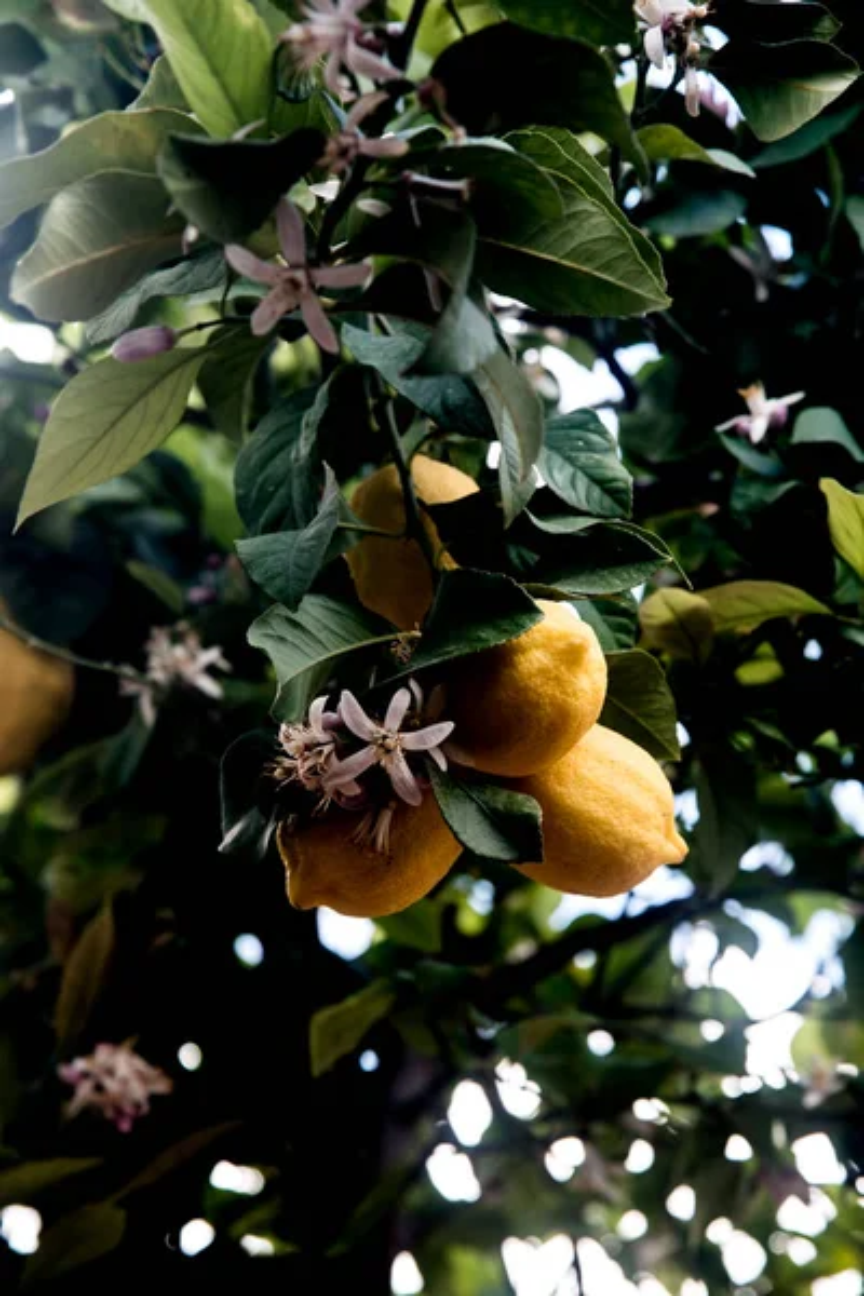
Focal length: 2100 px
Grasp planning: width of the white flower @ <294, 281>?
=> 4.4 cm
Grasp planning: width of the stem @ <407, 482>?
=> 0.5 cm
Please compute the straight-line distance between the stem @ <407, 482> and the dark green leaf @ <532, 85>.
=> 17.3 cm
